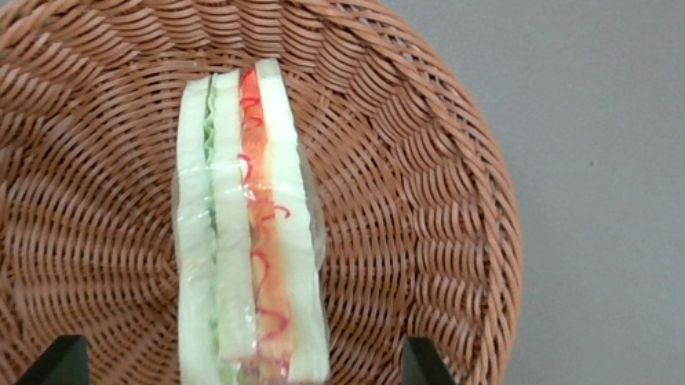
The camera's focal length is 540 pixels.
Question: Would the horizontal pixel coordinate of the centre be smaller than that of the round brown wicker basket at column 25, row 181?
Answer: no

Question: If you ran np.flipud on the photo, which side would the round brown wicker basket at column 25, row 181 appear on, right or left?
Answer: left

